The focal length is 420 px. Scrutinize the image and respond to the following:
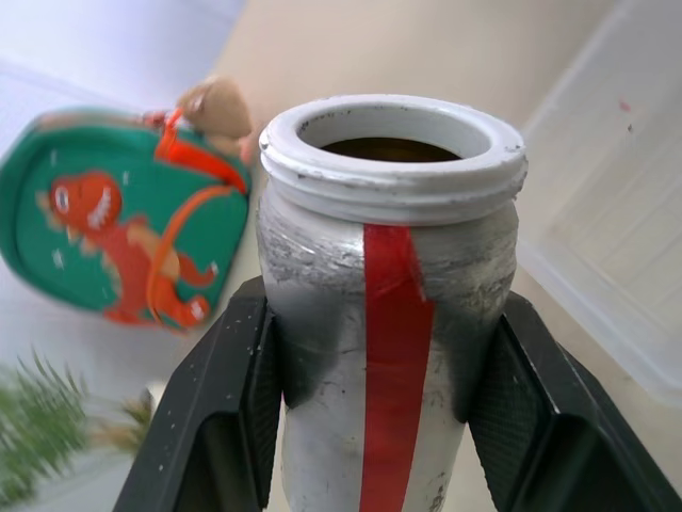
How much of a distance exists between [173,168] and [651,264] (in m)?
0.453

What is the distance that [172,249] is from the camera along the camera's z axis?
0.506 metres

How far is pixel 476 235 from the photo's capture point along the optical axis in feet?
0.196

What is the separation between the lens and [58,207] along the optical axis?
1.570ft

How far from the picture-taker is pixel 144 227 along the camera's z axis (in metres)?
0.494

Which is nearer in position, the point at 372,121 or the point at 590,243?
the point at 372,121

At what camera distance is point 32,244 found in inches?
19.34

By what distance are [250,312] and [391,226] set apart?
1.20 inches

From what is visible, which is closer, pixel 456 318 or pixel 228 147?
pixel 456 318

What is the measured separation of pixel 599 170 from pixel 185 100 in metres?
0.422

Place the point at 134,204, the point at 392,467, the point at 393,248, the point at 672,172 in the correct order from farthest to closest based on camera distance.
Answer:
the point at 134,204 > the point at 672,172 > the point at 392,467 > the point at 393,248

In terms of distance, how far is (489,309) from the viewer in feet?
0.215

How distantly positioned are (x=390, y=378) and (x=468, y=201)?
0.030 metres

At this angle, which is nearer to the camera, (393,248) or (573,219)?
(393,248)

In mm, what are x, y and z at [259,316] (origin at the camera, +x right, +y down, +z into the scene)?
(-14, 10, 72)

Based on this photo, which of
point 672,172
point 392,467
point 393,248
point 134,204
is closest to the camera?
point 393,248

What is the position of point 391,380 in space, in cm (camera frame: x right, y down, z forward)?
(0.8, 2.0, 6.7)

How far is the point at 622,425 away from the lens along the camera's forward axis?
6.0 cm

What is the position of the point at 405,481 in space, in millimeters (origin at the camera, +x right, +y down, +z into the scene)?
(13, 45, 83)

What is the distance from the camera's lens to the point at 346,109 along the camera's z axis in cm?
7.3

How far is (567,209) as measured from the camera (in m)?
0.196
